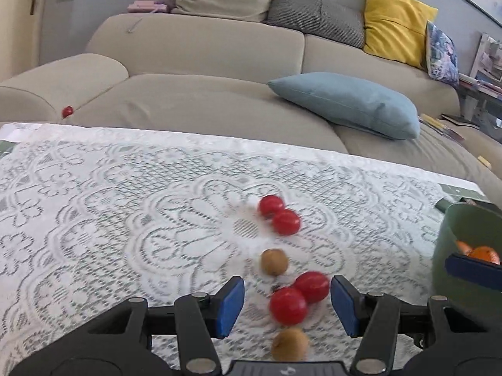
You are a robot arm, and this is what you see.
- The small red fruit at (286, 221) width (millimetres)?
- 32 mm.
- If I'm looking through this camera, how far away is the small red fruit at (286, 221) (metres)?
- 0.320 m.
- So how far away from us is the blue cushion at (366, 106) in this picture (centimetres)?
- 73.7 cm.
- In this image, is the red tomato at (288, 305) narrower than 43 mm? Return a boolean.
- True
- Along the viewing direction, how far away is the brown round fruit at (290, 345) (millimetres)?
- 193 mm.
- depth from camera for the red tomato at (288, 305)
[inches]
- 8.7 in.
